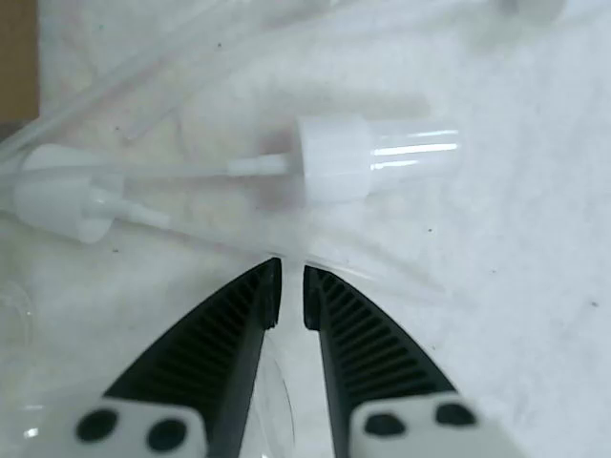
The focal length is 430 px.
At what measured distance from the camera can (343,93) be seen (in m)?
0.15

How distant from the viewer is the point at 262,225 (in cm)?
16.0

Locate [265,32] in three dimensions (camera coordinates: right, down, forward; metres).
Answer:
(-0.016, -0.065, 0.143)

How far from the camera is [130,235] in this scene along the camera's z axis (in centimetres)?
15.4

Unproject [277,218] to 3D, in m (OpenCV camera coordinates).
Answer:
(-0.013, -0.004, 0.160)

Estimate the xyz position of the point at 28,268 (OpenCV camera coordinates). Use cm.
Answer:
(-10.2, 1.4, 15.5)

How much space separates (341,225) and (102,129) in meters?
0.09

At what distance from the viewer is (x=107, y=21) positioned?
137 mm

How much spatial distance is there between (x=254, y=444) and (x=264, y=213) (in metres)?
0.10

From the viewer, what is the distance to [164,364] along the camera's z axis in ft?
0.30

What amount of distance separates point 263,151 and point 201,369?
85mm

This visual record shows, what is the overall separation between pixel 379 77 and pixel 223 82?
54mm

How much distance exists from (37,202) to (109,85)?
0.04 metres

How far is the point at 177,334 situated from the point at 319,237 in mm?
75

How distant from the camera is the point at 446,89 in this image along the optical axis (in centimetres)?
15.5

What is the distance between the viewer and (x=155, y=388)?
85mm

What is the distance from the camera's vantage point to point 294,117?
0.15 meters

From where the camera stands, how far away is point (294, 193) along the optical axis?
15.8 cm
